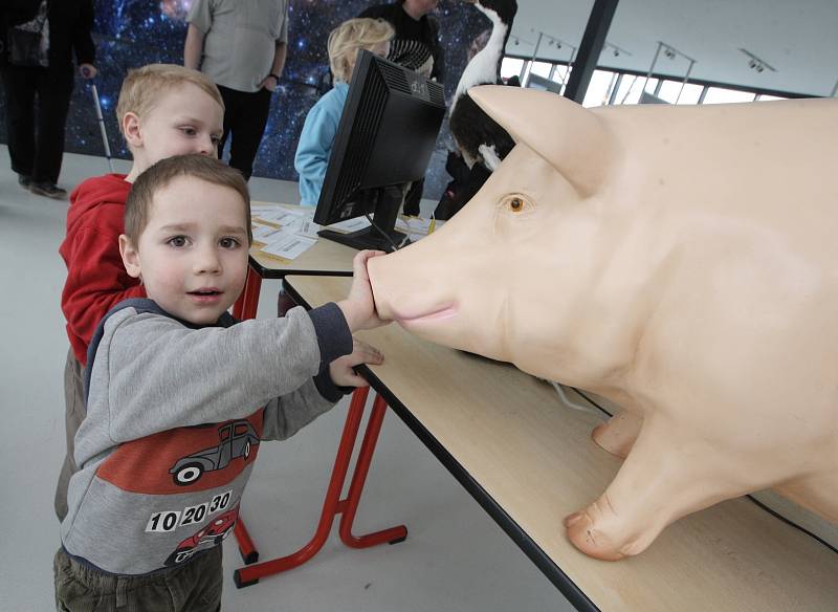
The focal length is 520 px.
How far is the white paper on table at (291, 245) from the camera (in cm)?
132.9
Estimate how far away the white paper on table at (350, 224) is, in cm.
171.9
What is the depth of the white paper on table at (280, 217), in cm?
158.3
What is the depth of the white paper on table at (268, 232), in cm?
138.0
